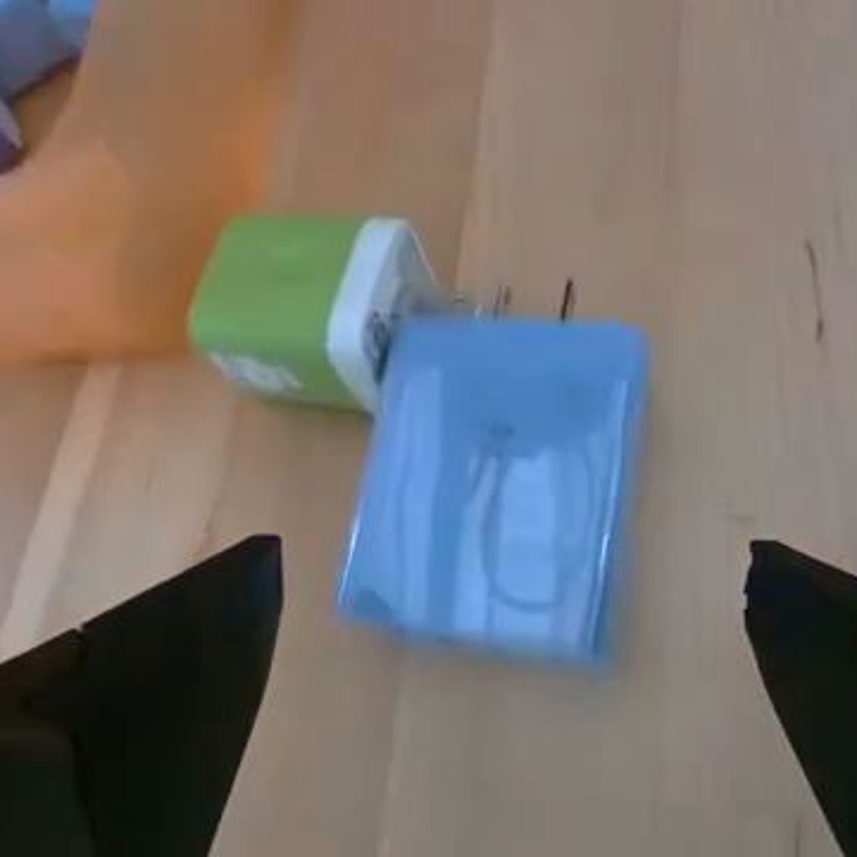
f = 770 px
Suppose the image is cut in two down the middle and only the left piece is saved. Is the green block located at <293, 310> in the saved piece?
Yes.

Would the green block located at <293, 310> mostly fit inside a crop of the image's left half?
Yes.

